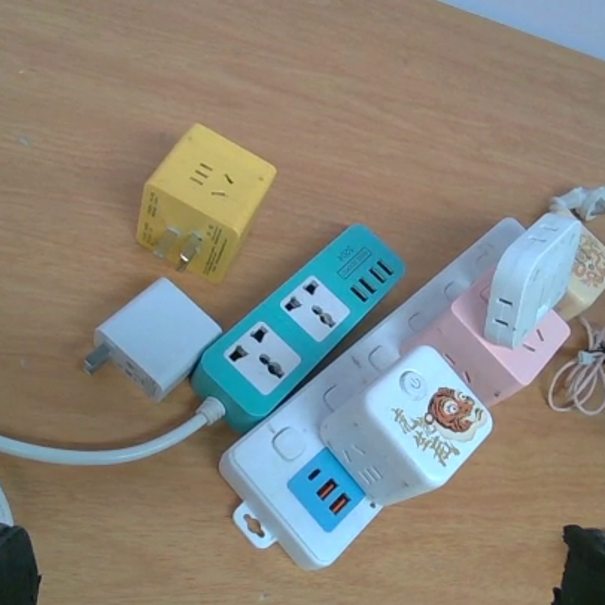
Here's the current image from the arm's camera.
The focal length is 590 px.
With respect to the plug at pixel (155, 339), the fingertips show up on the right side of the frame.
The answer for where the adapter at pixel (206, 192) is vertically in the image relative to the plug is up.
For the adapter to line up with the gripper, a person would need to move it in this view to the right.
